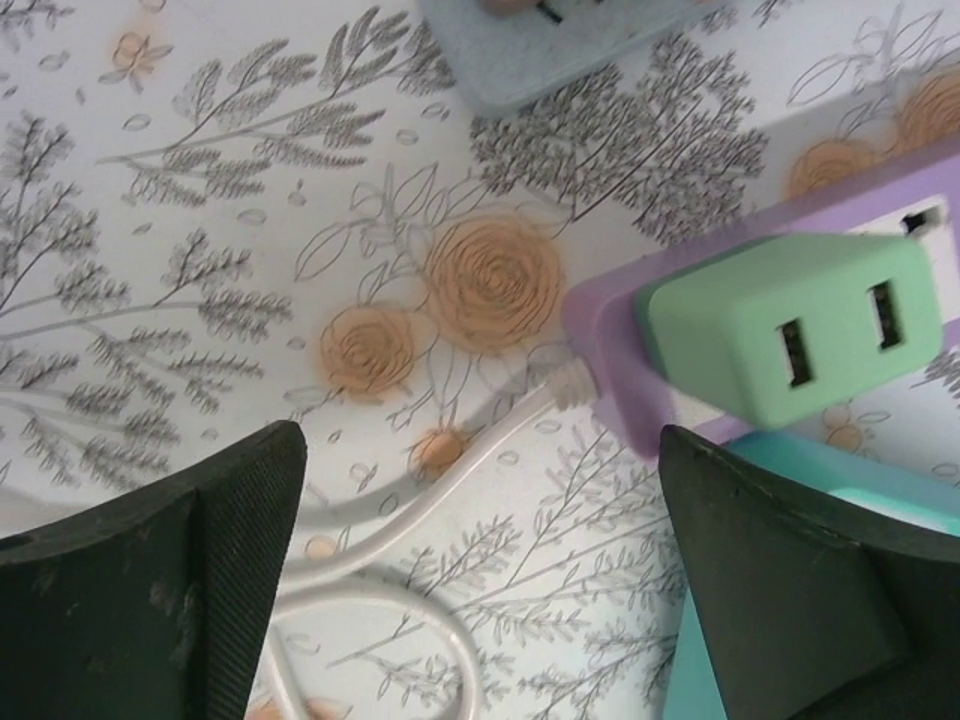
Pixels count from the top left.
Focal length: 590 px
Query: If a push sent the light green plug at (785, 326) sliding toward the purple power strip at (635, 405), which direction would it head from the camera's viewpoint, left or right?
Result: Left.
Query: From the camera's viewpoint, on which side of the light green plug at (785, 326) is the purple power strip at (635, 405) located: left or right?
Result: Left.
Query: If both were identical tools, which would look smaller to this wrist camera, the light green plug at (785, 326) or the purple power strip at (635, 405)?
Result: The purple power strip.
